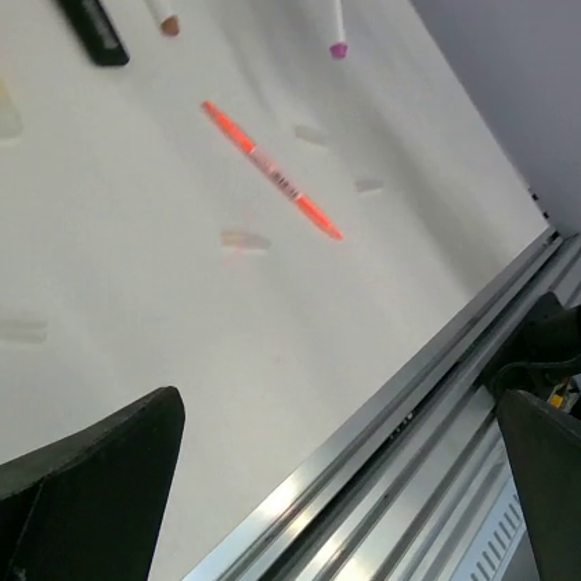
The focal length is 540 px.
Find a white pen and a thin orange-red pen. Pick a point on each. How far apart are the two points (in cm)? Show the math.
White pen: pixel (168, 26), depth ≈ 38.1 cm
Thin orange-red pen: pixel (235, 134), depth ≈ 38.9 cm
Difference in the image plane ≈ 8.9 cm
Depth difference = 38.9 - 38.1 = 0.8 cm
Distance = √(difference in the image plane² + depth difference²) = √(8.9² + 0.8²) = 8.9 cm
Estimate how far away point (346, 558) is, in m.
0.330
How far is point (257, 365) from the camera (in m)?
0.335
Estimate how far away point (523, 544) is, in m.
0.441
